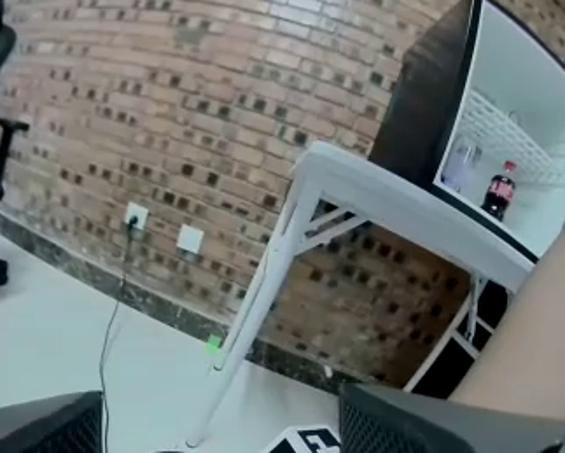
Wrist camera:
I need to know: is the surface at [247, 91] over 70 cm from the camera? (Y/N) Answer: Y
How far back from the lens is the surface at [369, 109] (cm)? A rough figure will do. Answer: 91
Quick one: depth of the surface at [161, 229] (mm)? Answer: 954
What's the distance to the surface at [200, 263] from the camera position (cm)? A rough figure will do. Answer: 97
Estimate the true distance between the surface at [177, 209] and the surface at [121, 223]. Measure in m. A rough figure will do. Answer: 0.26
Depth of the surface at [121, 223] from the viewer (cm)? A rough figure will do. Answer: 95
